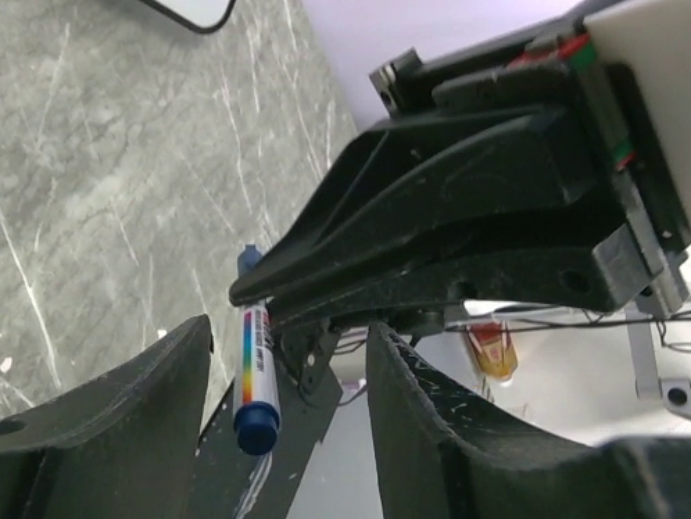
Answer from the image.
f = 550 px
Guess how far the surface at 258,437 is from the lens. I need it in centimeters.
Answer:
11.5 centimeters
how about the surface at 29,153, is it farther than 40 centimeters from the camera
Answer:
no
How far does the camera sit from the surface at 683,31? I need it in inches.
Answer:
4.2 inches
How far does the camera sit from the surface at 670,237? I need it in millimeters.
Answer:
136 millimeters
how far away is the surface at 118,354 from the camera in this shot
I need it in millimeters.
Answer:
324 millimeters
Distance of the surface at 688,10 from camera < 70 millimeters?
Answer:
no
